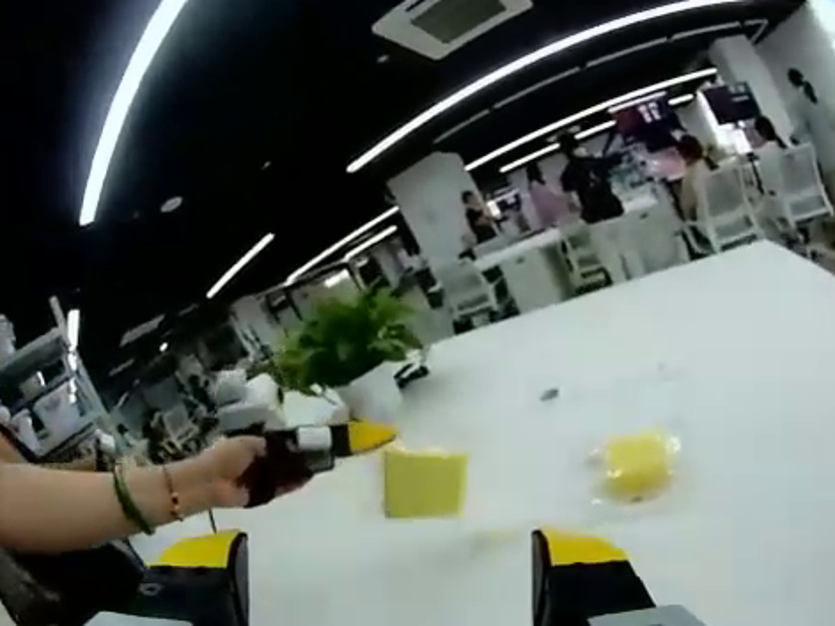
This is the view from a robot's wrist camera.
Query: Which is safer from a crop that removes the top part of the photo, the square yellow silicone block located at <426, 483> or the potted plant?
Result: The square yellow silicone block
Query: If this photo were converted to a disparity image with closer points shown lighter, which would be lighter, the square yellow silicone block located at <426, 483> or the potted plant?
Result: The square yellow silicone block
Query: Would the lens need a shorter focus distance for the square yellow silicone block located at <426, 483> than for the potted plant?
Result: Yes
